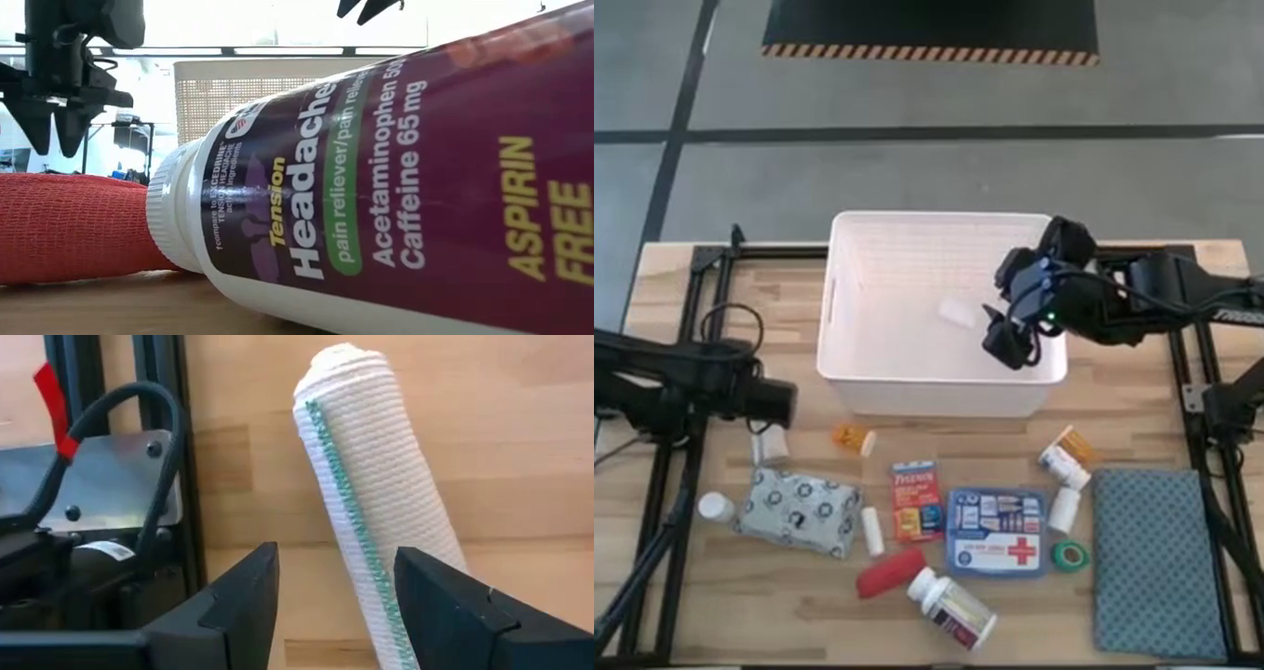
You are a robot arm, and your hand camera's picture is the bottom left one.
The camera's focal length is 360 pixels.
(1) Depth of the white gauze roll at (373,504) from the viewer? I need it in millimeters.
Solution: 149 millimeters.
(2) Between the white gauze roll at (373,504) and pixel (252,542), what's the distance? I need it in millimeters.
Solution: 96 millimeters.
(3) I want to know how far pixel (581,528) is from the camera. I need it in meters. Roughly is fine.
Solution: 0.18 meters.
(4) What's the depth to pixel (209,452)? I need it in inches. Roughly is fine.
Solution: 9 inches.
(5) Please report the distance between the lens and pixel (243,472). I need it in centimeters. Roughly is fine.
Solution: 22 centimeters.
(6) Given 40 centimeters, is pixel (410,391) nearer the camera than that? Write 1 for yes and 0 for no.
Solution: 1
